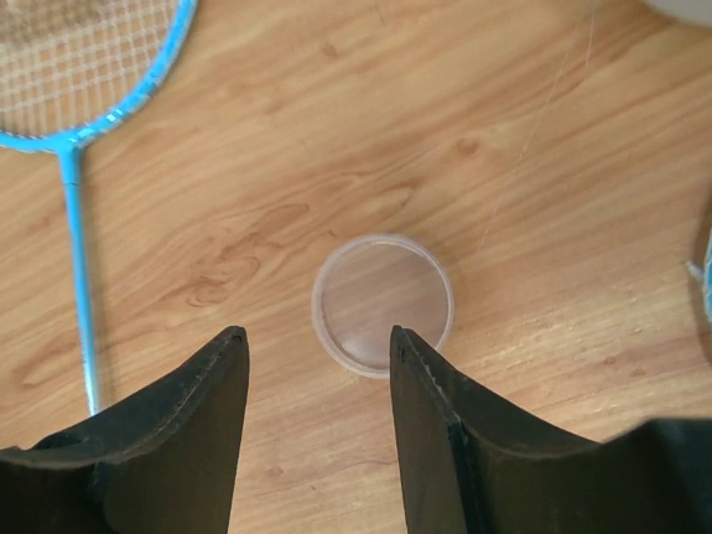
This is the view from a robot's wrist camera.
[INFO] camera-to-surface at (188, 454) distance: 3.3 inches
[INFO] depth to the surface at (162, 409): 3.4 inches
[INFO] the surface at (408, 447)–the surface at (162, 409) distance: 2.2 inches
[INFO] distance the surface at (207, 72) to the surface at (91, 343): 6.3 inches
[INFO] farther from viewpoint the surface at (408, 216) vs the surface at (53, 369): the surface at (53, 369)
